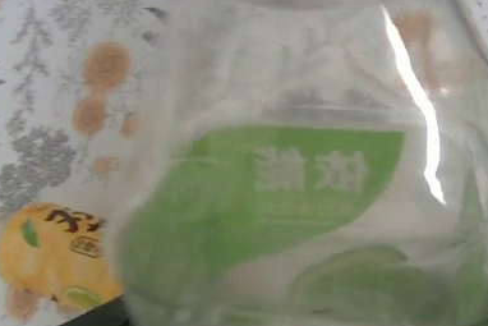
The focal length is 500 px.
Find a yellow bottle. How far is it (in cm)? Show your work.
Pixel: (45, 247)
Endpoints: (34, 204), (61, 306)
Apparent size = √((61 - 34)² + (306 - 204)²) = 106 px
Real size ≈ 7.0 cm
Distance = focal length × real size / apparent size = 500 × 7.0 / 106 = 33.0 cm
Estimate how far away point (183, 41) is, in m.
0.379
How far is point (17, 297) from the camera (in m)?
0.376
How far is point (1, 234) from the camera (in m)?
0.317
